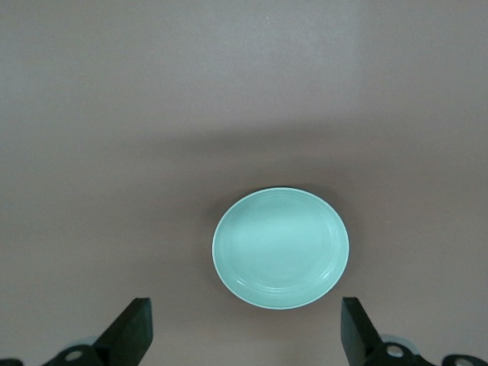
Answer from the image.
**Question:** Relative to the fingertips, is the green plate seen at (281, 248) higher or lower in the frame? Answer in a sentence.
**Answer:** The green plate seen at (281, 248) is higher in the frame.

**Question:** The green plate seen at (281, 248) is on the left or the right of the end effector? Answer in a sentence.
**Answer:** Pretty sure it's right.

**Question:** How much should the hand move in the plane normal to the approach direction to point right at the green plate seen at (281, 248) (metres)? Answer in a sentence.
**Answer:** Move the gripper 0.030 m right and 0.063 m down.

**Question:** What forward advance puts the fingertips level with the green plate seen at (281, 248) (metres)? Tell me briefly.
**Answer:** Around 0.317 m to go.

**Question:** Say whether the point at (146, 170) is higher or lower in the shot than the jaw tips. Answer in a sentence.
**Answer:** In the shot, the point at (146, 170) appears higher than the jaw tips.

